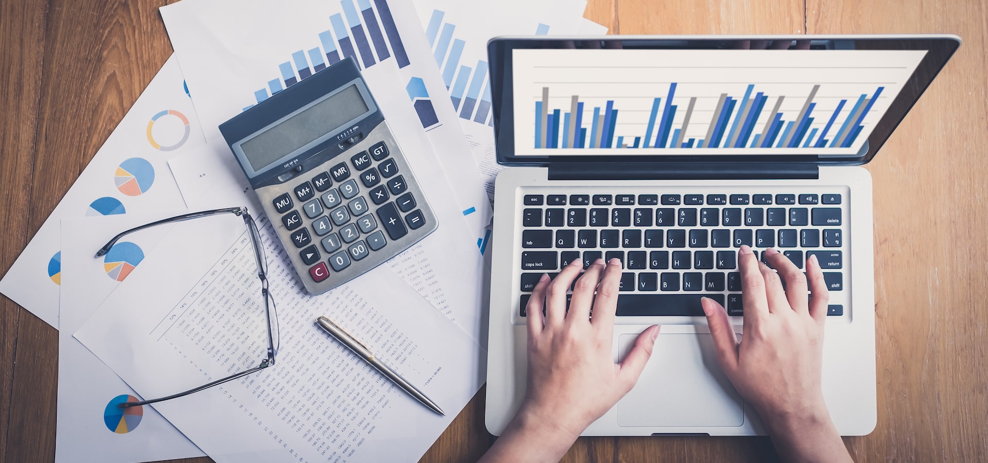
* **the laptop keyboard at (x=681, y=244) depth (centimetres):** 55.2
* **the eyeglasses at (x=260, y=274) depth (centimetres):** 58.2
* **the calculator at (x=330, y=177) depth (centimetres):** 57.5
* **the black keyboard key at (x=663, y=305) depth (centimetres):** 54.9
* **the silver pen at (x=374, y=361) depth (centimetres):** 58.0
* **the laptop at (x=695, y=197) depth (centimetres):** 55.5
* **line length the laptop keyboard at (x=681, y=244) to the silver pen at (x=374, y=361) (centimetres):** 27.7
